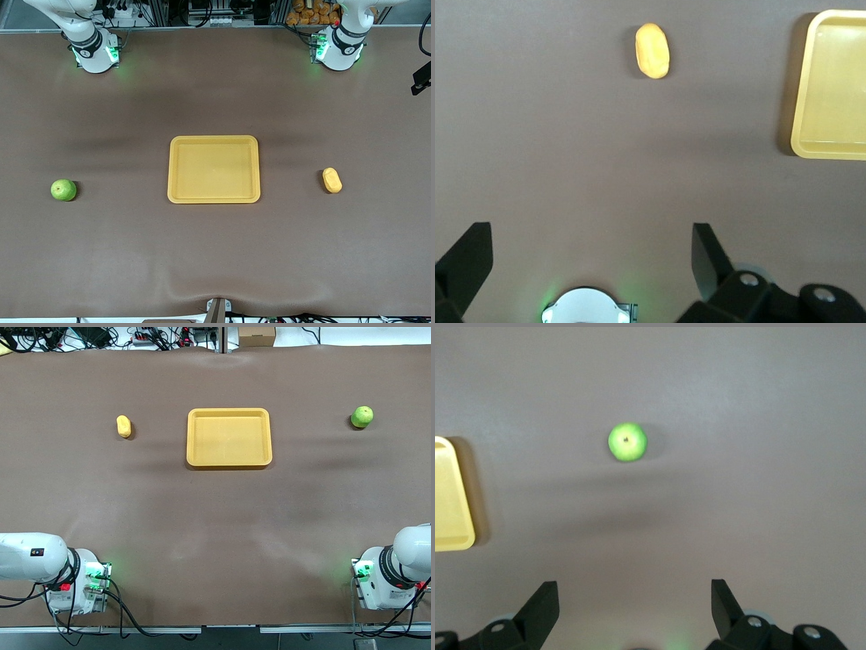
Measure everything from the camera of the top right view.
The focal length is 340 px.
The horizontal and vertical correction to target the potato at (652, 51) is 7.1 centimetres right and 13.3 centimetres up.
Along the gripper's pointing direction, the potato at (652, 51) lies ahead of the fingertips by 39.3 centimetres.
